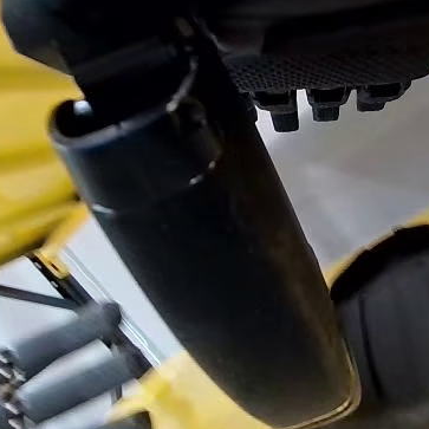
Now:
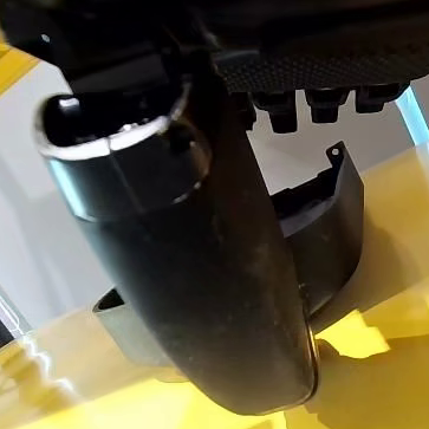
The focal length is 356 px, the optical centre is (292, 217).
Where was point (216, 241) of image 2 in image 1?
on the gripper
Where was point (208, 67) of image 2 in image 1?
on the gripper
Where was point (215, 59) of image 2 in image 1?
on the gripper
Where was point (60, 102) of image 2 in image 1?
on the gripper
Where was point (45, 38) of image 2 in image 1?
on the gripper
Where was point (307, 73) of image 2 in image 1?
on the gripper
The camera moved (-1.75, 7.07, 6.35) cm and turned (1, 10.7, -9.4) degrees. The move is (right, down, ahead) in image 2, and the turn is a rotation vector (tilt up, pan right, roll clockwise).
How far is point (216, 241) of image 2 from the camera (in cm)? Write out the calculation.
Match in image 1: it moves with the camera, so can't triangulate
Estimated depth ≈ 6.2 cm
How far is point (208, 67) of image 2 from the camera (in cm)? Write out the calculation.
Match in image 1: it moves with the camera, so can't triangulate
Estimated depth ≈ 6.2 cm
